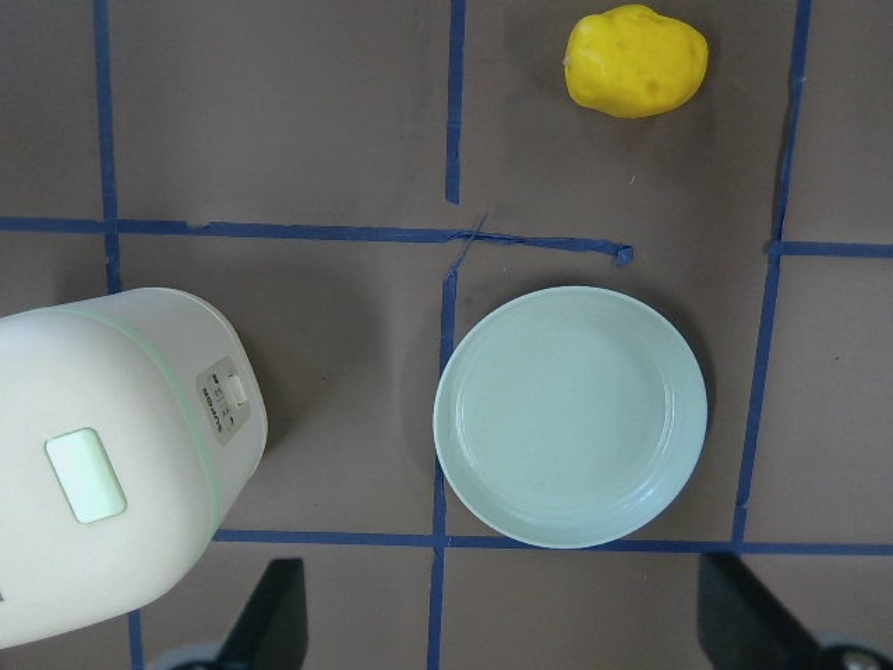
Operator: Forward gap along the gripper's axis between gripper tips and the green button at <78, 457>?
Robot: approximately 14.4 cm
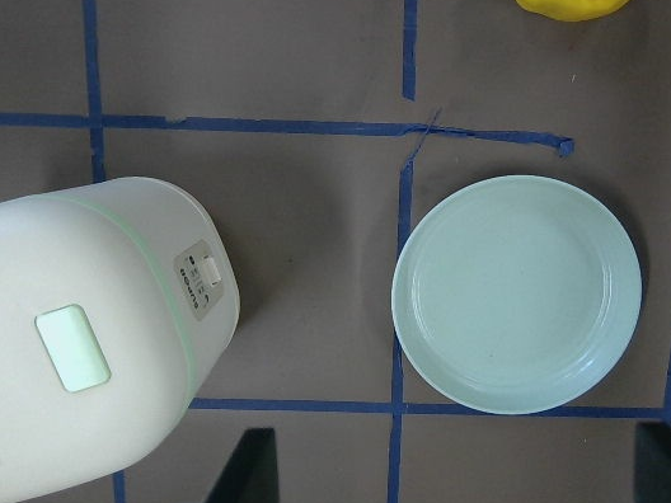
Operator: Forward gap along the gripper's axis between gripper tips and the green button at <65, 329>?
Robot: approximately 14.2 cm
